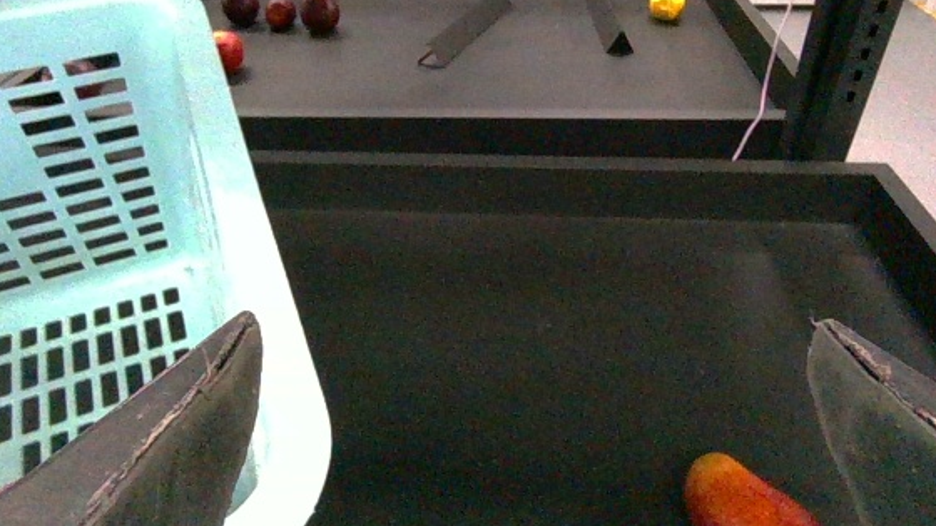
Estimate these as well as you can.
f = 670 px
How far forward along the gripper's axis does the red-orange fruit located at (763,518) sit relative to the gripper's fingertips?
about 193 mm
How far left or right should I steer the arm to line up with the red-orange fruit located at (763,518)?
177 mm to the right
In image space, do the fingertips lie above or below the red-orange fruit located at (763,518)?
above
